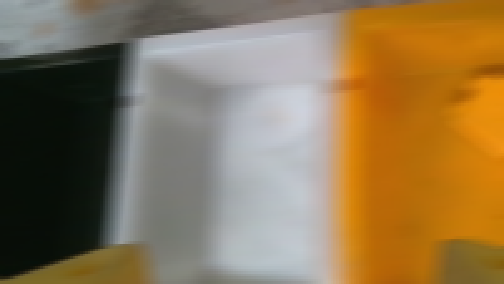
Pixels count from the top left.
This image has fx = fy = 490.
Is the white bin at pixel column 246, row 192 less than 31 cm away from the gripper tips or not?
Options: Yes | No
Yes
